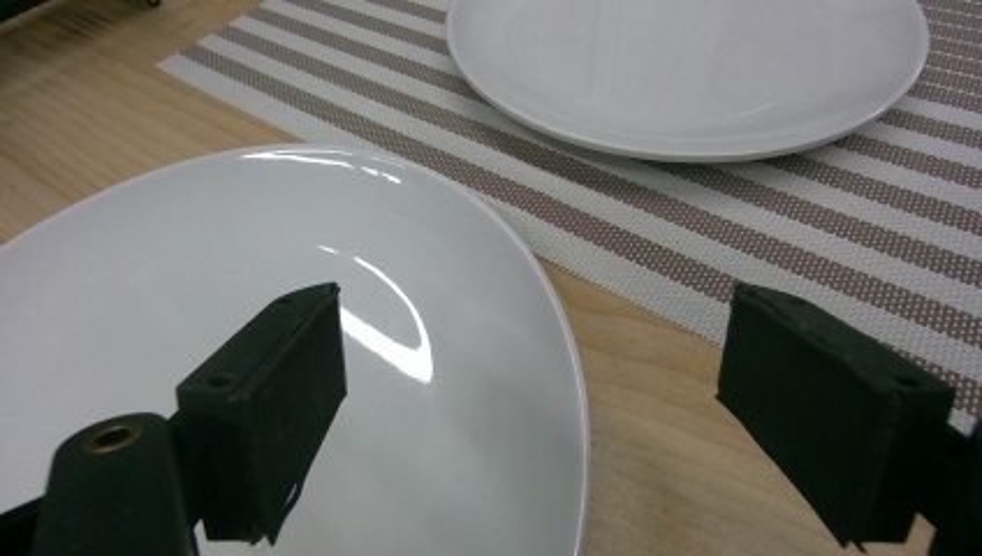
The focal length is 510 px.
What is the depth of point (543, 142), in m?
0.207
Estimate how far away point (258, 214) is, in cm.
17.9
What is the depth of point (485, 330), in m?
0.144
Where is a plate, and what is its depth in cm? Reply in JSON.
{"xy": [658, 79], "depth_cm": 21.8}
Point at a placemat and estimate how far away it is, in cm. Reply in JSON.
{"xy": [839, 225], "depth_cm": 17.1}
